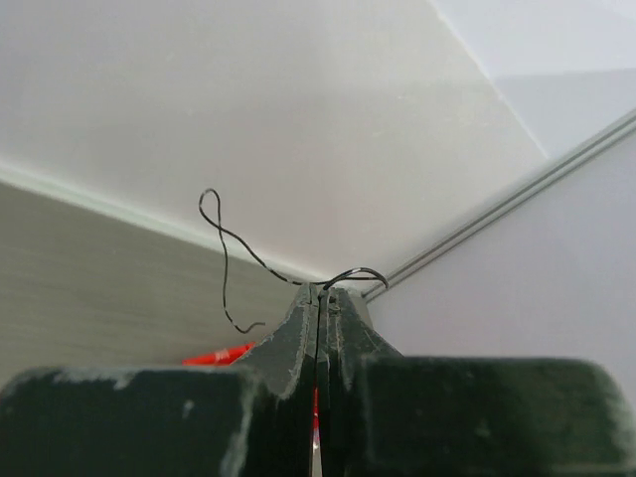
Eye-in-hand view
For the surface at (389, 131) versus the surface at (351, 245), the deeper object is the surface at (351, 245).
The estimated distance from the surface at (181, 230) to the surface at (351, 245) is 39.3 centimetres.
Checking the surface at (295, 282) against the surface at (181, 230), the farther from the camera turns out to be the surface at (295, 282).
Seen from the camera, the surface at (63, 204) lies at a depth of 68.6 centimetres.
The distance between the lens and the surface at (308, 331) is 9.9 centimetres.
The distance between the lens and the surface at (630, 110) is 86.3 centimetres.
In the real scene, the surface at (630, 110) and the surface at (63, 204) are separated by 108.7 centimetres, point to point.
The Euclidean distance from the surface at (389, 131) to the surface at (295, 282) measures 41.7 centimetres.
